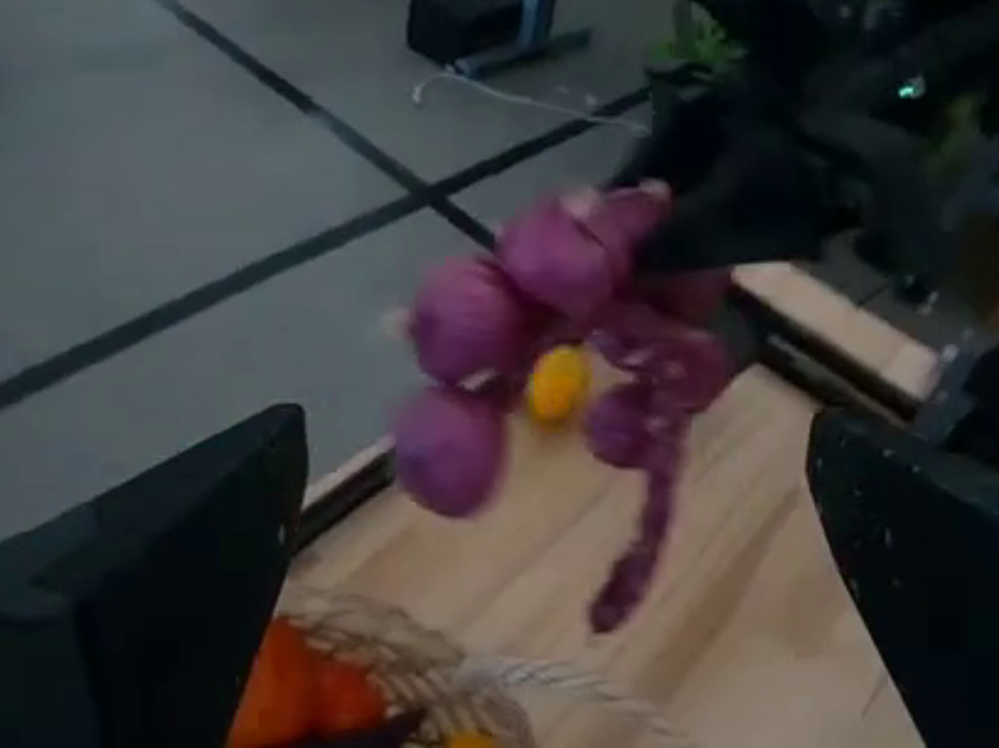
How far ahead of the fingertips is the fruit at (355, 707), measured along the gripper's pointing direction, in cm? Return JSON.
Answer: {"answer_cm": 26.4}
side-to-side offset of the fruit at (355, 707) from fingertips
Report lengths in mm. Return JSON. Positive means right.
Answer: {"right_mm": -96}
